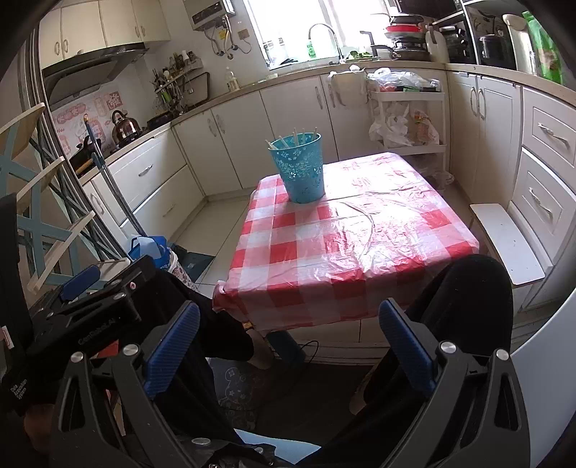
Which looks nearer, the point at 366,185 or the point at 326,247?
the point at 326,247

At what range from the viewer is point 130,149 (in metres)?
1.035

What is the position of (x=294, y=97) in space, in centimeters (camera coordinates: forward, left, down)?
(109.9, -2.6, -83.6)

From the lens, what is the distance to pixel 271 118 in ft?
4.013

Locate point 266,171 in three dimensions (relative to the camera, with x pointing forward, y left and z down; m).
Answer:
(1.500, 0.160, -0.492)

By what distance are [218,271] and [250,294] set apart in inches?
31.49

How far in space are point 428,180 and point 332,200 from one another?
0.860m

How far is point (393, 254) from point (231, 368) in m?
0.688

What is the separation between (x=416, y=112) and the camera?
0.894 meters

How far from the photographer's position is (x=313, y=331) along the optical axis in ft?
2.449

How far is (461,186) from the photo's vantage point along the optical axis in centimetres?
96.5

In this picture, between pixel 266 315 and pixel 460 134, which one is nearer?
pixel 266 315

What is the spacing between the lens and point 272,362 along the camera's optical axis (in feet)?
2.264

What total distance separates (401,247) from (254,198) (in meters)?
0.451

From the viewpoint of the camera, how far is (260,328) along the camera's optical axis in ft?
1.423

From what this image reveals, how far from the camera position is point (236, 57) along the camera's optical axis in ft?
4.388

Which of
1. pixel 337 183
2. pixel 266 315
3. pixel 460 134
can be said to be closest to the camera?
pixel 266 315

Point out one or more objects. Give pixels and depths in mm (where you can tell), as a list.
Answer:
- cloth (353,238): 429 mm
- holder (300,169): 509 mm
- white stool (504,241)
